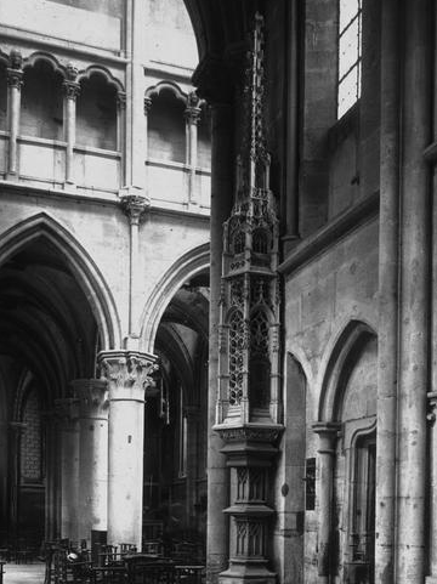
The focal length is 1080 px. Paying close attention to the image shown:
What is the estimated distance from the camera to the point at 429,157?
348 inches

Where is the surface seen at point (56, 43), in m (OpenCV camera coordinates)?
(-3.60, -5.53, 24.20)

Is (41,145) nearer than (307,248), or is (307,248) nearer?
(307,248)

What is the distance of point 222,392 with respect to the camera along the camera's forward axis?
1308cm

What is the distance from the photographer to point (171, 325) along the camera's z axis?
1384 inches

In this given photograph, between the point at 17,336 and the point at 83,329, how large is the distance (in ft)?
23.7

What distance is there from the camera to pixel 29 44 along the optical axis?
79.0 ft

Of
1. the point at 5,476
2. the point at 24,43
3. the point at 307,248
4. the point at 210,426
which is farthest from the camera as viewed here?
the point at 5,476

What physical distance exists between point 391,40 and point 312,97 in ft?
12.1

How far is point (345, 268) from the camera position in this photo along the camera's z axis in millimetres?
11115

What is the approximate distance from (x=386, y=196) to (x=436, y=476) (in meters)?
2.40

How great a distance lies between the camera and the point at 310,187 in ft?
42.1

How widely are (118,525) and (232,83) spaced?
40.5 feet

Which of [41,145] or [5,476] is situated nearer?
[41,145]

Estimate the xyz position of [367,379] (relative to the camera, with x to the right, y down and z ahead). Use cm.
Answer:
(153, 90, 1109)

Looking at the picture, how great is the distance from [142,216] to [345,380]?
13923mm

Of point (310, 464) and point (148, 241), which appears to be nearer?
point (310, 464)

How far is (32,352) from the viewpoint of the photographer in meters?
36.4

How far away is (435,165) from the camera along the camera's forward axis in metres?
8.85

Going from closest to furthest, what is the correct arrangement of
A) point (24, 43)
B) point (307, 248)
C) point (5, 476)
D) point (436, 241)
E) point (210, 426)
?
point (436, 241) < point (307, 248) < point (210, 426) < point (24, 43) < point (5, 476)

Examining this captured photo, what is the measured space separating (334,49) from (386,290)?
16.4 feet

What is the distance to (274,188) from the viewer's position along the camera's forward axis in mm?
13332

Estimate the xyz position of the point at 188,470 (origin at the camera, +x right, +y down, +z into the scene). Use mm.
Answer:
(-965, 5788, 35092)
